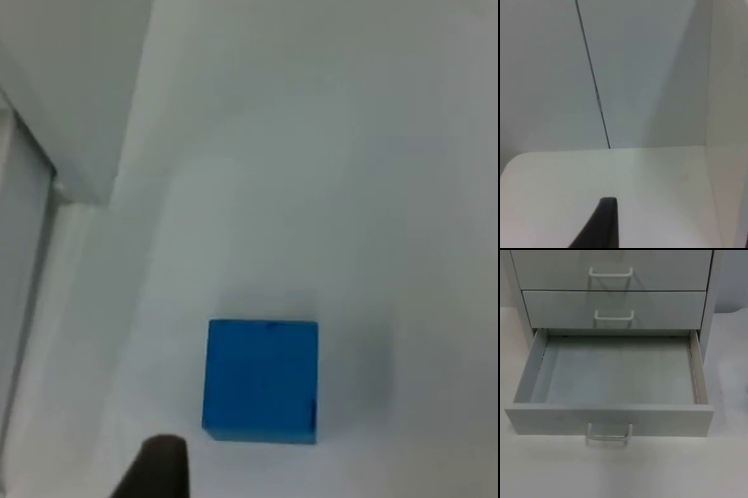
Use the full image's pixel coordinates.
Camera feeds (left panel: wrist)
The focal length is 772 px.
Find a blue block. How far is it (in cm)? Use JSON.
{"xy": [262, 379], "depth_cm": 34.2}
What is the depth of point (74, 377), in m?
0.403
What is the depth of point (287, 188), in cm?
43.1
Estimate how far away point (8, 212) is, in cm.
37.1
